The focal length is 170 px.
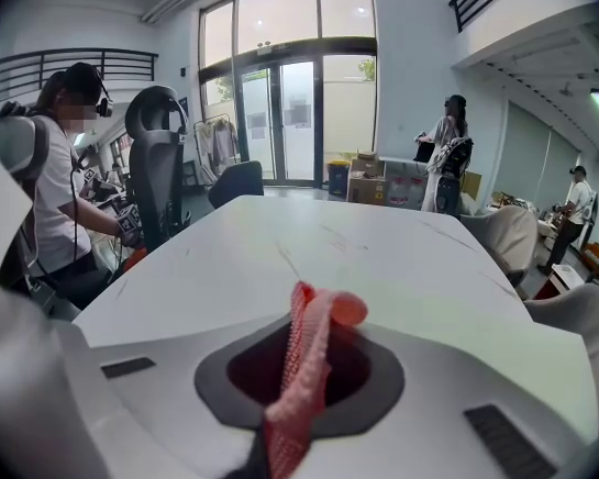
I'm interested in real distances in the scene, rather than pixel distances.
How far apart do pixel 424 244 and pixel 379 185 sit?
1.971 m

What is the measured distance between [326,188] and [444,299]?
3164 mm

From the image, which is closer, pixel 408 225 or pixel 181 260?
pixel 181 260

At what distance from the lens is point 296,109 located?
2.490 meters

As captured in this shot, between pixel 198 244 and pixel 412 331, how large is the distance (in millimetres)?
392

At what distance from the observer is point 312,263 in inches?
10.44

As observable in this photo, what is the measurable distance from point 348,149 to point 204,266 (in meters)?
3.091

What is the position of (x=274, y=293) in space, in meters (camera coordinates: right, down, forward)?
(-0.034, 0.073, 0.216)

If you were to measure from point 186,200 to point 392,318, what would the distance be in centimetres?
394.9

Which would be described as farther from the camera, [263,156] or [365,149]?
[263,156]

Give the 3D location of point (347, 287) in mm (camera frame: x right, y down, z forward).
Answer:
(66, 66, 219)

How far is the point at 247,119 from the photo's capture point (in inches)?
108.65

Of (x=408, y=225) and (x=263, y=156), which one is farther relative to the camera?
(x=263, y=156)

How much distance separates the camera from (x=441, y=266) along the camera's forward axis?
231 mm

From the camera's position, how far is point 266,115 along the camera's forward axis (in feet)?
8.701

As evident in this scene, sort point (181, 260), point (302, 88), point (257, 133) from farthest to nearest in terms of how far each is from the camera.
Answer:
point (257, 133), point (302, 88), point (181, 260)

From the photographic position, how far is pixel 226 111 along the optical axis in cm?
275.1

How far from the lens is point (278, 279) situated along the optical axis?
0.780ft

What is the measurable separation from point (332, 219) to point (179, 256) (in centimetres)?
34.2

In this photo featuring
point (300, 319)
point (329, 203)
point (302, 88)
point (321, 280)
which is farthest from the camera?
point (302, 88)

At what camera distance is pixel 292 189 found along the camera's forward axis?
3.252m

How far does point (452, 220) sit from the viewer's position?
36.4 cm

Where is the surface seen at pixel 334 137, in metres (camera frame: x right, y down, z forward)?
(0.621, -1.802, 2.616)
